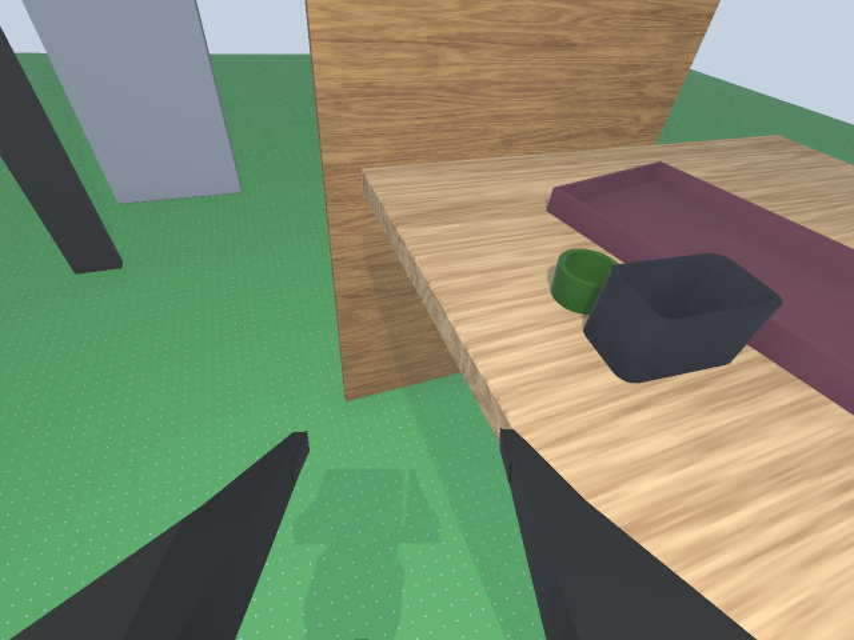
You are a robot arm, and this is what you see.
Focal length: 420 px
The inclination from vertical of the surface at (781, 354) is 0°.
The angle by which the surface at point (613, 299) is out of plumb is 0°.
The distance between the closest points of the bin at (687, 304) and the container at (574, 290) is 6 mm.
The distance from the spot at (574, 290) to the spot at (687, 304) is 94 mm.
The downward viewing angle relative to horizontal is 43°.
